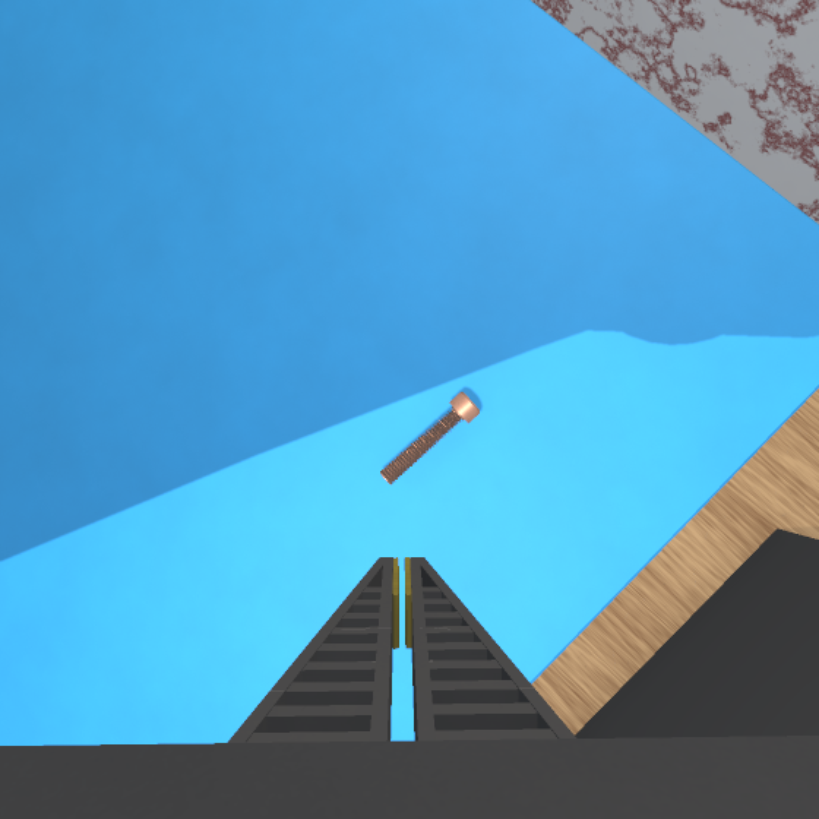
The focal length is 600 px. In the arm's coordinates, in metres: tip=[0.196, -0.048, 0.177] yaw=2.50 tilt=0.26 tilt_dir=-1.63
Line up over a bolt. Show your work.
Bolt: pixel (432, 436)
Going straight down, the gripper lands at: (459, 496)
Error right in the image ~ -0.017 m
Error up in the image ~ 0.039 m
Image right, in the arm's axes = (cos(yaw), sin(yaw)) = (cos(2.50), sin(2.50)) = (-0.801, 0.598)
Image up, in the arm's axes = (-sin(yaw), cos(yaw)) = (-0.598, -0.801)
Move = error right * image right + error up * image up = -0.017 * (-0.801, 0.598) + 0.039 * (-0.598, -0.801) = (-0.010, -0.041) m
Goal = tip + move = (0.196, -0.048) + (-0.010, -0.041) = (0.186, -0.089) m
Length of the move = sqrt((-0.010)**2 + (-0.041)**2) = 0.042 m
Already lined up (within 0.02 m)? 0.042 >= 0.02, so no
